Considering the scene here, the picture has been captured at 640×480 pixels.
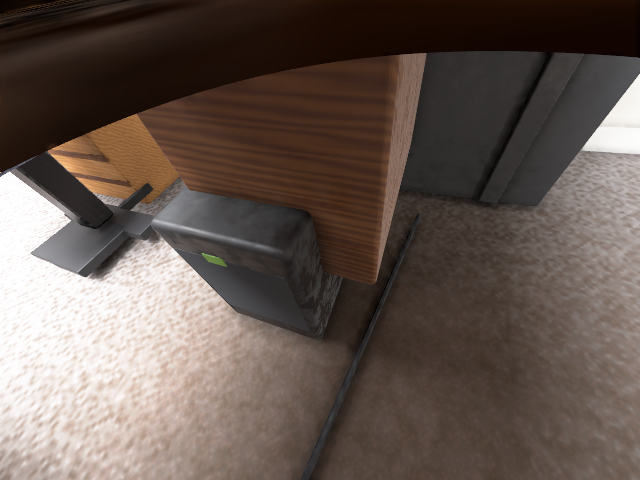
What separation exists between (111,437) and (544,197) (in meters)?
1.56

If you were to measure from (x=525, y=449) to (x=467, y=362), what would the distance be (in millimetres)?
175

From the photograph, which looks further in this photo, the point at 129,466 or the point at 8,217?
the point at 8,217

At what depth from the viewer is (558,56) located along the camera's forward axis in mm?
566

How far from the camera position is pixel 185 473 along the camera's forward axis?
548mm

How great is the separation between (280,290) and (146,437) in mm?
545

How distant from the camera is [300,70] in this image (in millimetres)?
247

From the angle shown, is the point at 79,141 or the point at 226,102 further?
the point at 79,141

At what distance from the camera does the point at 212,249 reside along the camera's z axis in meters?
0.43

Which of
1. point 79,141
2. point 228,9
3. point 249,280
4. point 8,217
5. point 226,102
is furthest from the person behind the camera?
point 8,217

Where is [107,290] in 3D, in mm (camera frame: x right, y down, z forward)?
(-797, 189, 905)

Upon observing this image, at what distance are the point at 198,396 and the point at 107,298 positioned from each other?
21.68 inches

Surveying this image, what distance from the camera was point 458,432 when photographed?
533 mm

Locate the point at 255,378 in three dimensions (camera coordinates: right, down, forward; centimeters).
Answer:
(-17.4, 37.5, 65.3)

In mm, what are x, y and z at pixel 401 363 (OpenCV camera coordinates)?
(213, 323, 631)

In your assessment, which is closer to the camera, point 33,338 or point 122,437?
point 122,437

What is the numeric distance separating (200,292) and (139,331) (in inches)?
8.30

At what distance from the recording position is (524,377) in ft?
1.90

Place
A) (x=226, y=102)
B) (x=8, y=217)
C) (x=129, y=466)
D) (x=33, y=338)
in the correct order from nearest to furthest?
(x=226, y=102)
(x=129, y=466)
(x=33, y=338)
(x=8, y=217)

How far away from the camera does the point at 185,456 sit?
56.7 centimetres

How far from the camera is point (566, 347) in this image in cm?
60.7

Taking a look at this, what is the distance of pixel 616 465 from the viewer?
18.65 inches

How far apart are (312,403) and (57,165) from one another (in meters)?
1.13
